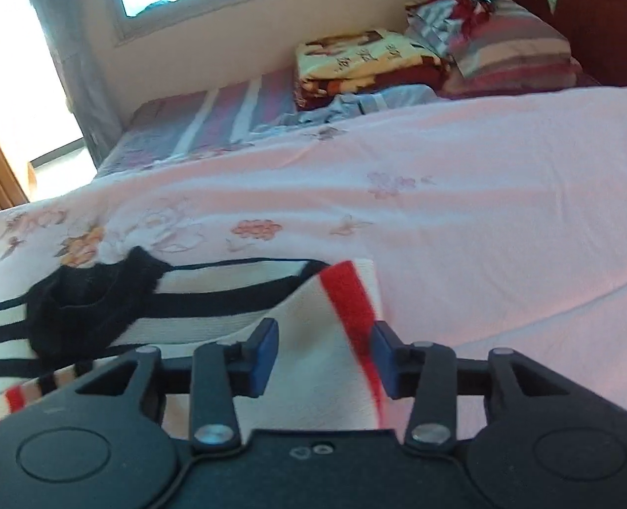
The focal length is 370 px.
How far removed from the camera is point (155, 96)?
1573 mm

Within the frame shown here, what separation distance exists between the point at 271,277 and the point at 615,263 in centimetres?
23.0

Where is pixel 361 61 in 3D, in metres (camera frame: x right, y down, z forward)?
(0.148, -0.605, 1.034)

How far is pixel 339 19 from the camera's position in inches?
55.53

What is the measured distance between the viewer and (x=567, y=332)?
6.48 inches

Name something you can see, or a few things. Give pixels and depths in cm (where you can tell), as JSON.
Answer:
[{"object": "striped pillow", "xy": [507, 50], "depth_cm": 86.0}, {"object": "pink floral bedspread", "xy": [507, 213], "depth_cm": 23.7}, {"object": "red scalloped headboard", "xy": [606, 20]}, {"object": "sweater", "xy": [215, 302], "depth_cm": 22.7}]

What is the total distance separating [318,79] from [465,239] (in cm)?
96.4

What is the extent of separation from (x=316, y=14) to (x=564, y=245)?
1609 millimetres

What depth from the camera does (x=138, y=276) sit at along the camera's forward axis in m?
0.25

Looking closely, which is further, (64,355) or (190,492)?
(64,355)

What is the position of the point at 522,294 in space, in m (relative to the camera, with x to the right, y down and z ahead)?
(0.122, 0.025, 0.190)

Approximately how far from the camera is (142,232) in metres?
0.31

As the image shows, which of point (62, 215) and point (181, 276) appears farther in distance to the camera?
point (62, 215)

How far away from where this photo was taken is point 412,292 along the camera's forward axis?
21.0 cm

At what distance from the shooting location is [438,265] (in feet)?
0.72

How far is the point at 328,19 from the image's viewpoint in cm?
141.2

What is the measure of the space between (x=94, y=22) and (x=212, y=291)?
72.53 inches

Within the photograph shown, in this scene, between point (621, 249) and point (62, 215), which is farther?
point (62, 215)
